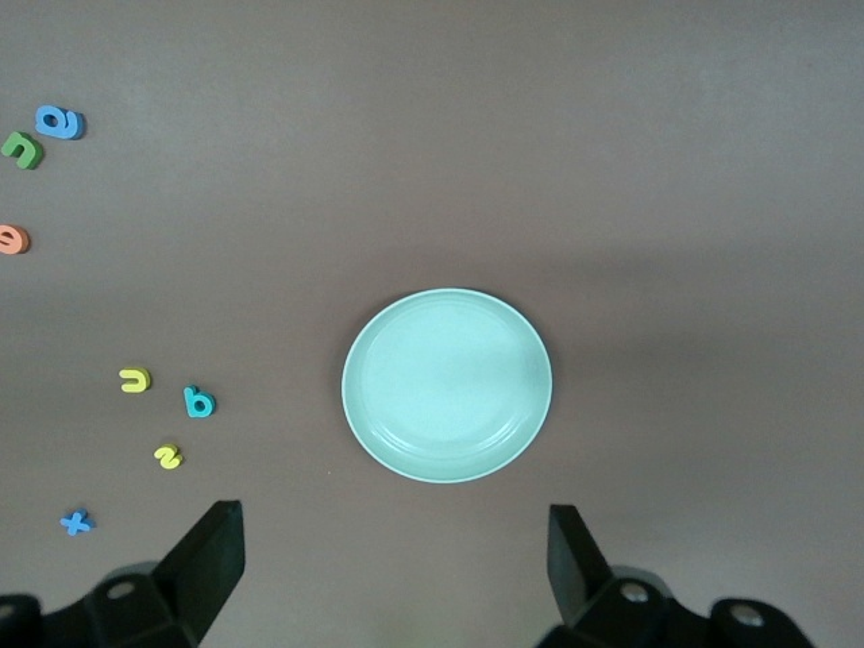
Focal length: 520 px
The width of the blue plate at (448, 374) is 7.8 inches.
The z-distance from the camera to the blue plate at (448, 374) is 20.1 inches.
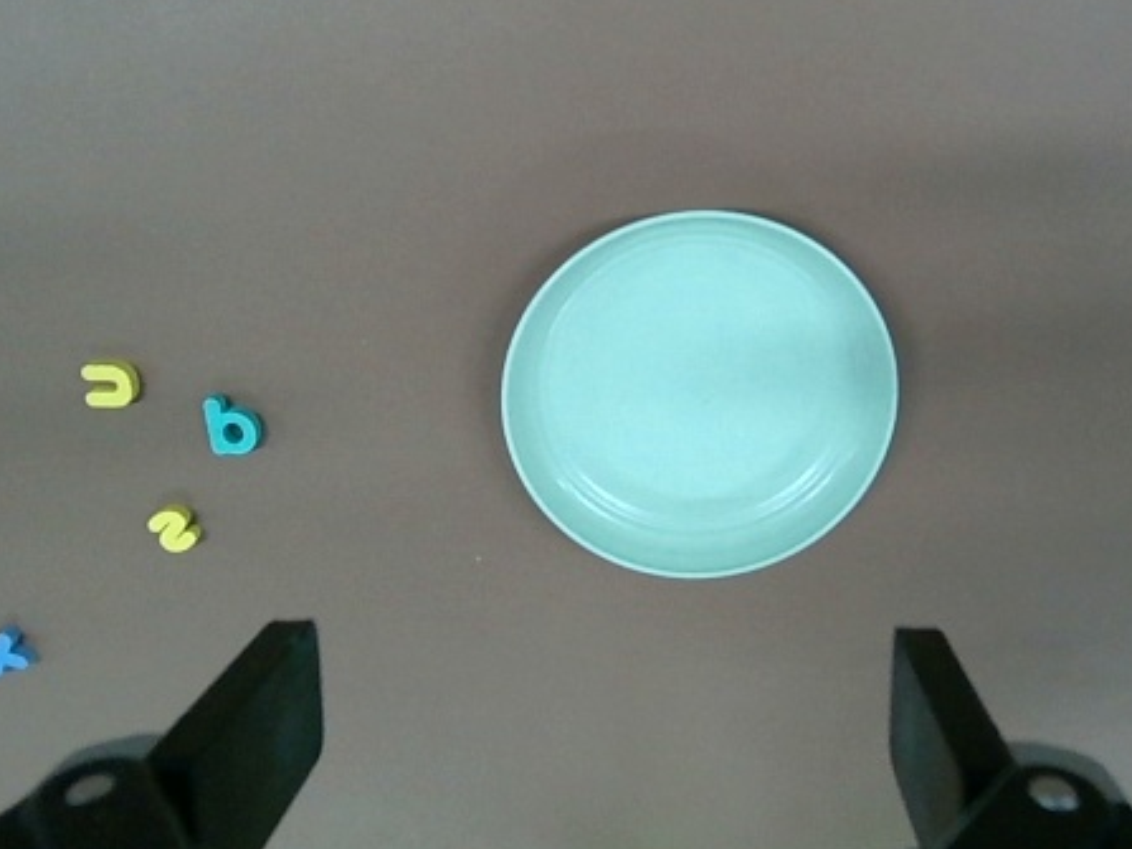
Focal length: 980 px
The z-distance from the camera to the blue plate at (700, 404) is 20.2 inches.
